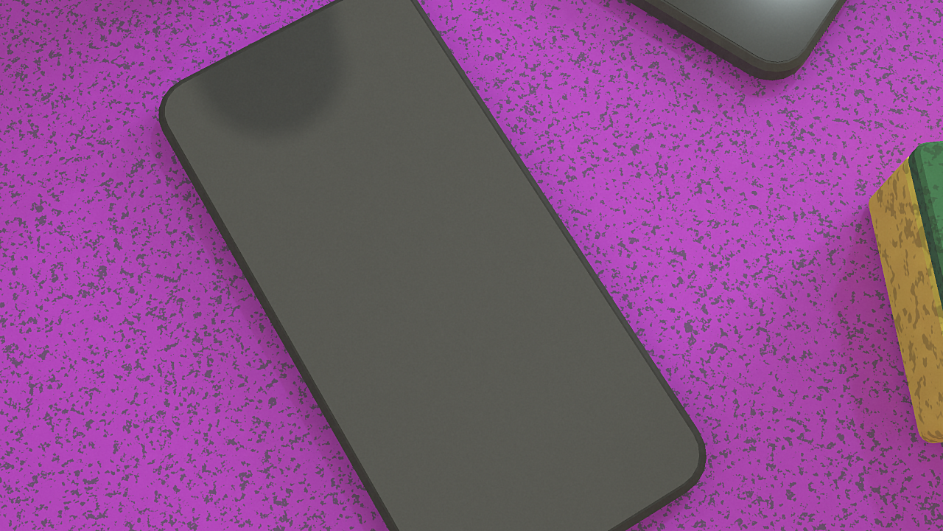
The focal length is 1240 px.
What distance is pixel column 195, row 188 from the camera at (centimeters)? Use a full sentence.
The camera sees pixel column 195, row 188 at a depth of 30.5 centimeters.

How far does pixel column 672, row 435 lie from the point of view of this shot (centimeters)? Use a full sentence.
Relative to the camera, pixel column 672, row 435 sits at a depth of 28.6 centimeters.

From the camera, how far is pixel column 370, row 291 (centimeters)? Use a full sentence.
The range from the camera to pixel column 370, row 291 is 29.6 centimeters.

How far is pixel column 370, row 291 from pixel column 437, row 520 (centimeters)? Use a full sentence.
The segment joining pixel column 370, row 291 and pixel column 437, row 520 has a length of 5.6 centimeters.

